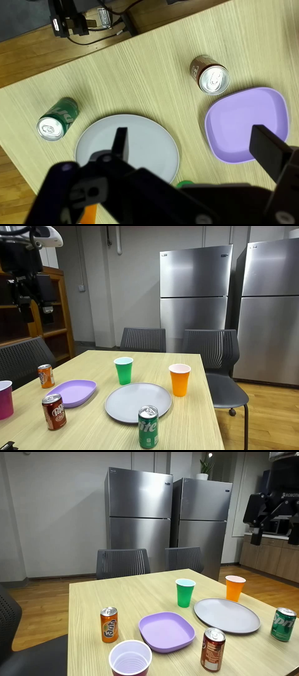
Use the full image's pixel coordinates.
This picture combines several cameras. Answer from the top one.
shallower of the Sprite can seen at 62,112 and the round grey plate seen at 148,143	Sprite can
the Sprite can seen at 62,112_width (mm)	58
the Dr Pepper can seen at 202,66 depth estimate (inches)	17
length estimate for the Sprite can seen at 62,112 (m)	0.11
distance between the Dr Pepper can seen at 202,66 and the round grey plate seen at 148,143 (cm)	24
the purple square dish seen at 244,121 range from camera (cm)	55
